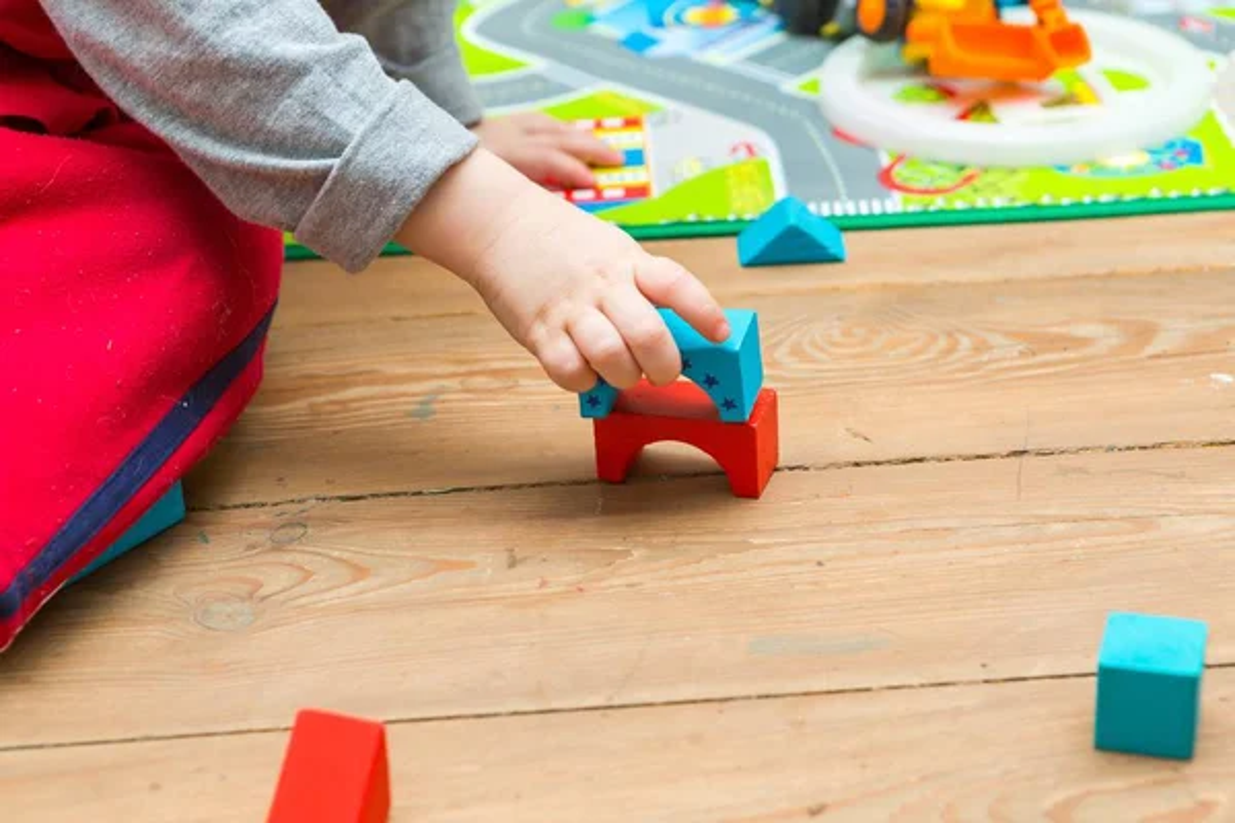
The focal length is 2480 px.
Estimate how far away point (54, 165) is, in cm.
90.4
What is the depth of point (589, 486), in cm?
92.1
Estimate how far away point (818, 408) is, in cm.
95.6
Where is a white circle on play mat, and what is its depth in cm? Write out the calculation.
Position in the image: (1030, 124)
Endpoints: (824, 112), (1211, 91)
Span in the image = √((1211 - 824)² + (112 - 91)²) = 388 px
Actual span ≈ 18.5 cm
Depth = focal length · actual span / span in the image = 2480 · 18.5 / 388 = 118.2 cm
